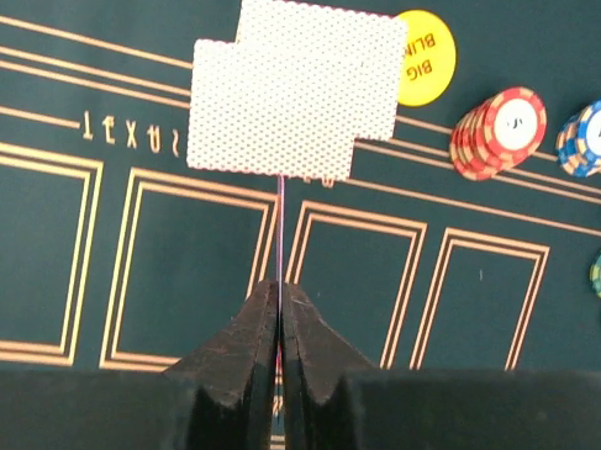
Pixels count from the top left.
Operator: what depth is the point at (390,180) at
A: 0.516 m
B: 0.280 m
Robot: B
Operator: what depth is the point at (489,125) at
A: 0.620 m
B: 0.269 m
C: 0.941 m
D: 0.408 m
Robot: B
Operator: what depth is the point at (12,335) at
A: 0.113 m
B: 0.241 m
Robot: B
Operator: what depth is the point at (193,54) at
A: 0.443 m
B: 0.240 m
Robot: B
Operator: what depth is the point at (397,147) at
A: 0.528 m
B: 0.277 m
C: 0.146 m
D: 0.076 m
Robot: B
